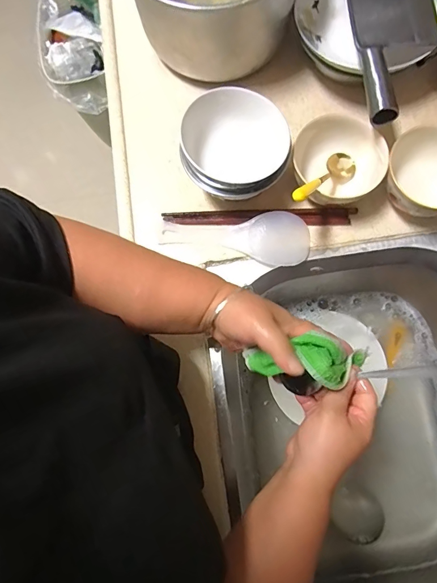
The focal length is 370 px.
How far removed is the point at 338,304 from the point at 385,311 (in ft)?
0.269

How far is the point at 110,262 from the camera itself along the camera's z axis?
1.085 feet

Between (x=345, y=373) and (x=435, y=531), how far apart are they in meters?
0.397

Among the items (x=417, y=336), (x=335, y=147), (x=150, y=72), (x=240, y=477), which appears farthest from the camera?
(x=150, y=72)

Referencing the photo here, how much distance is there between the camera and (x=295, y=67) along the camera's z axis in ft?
1.806

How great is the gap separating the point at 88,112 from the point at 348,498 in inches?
34.23

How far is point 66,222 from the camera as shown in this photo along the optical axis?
33.5cm

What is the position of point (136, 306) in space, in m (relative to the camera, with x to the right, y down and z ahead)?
(-0.073, 0.014, 0.335)

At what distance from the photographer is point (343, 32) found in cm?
54.0

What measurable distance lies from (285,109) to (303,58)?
0.232ft

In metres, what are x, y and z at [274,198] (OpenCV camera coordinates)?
(0.075, -0.124, 0.497)

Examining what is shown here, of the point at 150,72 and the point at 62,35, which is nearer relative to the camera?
the point at 62,35

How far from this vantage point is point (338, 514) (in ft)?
1.869

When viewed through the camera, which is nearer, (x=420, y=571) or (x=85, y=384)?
(x=85, y=384)

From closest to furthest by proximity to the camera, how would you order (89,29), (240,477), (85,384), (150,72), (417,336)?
(85,384) → (240,477) → (417,336) → (89,29) → (150,72)

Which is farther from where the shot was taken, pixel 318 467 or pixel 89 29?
pixel 89 29

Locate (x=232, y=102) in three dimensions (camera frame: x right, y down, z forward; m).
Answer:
(0.017, -0.227, 0.454)

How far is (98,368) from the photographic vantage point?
243 mm

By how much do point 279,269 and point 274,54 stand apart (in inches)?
12.48

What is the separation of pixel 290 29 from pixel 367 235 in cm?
30.6

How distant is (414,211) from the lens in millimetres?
462

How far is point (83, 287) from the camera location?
31.8 cm

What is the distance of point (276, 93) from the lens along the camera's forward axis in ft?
1.860
